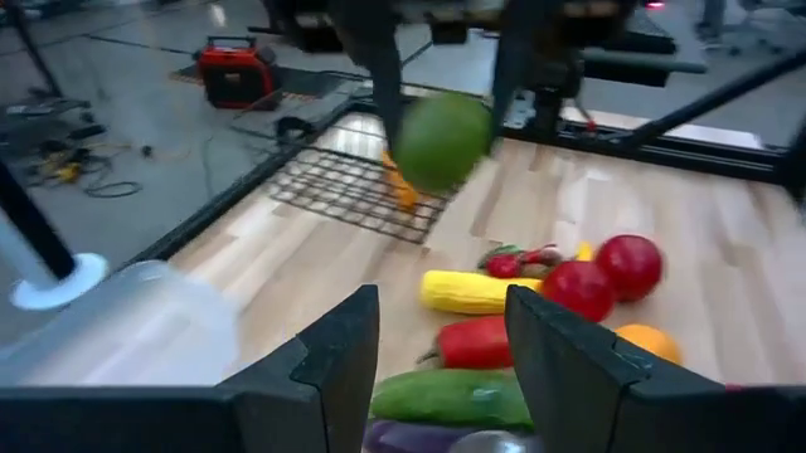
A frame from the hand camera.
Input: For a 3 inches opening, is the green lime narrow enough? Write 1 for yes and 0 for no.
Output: 1
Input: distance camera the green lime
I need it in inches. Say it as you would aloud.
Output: Seven inches.
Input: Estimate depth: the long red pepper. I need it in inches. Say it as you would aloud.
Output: Fourteen inches.
